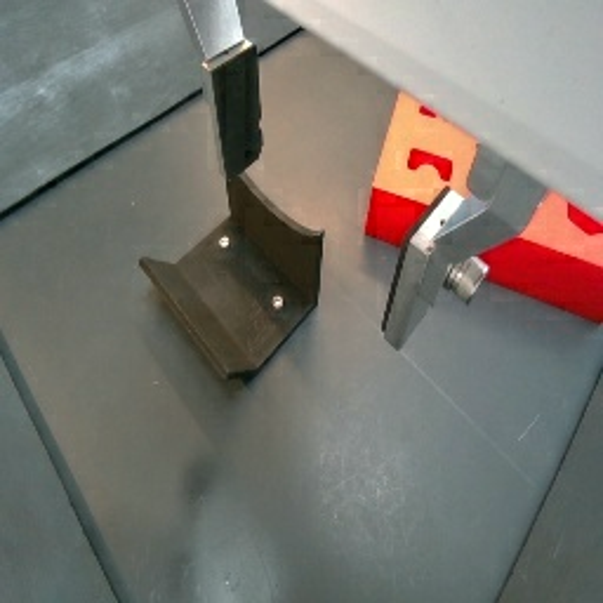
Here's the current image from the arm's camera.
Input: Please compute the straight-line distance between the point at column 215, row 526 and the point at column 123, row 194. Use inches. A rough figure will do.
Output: 11
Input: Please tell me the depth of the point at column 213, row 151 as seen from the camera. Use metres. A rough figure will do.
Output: 0.44
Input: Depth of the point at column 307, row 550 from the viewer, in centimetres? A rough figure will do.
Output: 26
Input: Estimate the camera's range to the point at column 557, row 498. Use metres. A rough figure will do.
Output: 0.26
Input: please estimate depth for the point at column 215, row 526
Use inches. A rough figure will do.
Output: 10
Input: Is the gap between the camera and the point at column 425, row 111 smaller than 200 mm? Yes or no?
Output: no
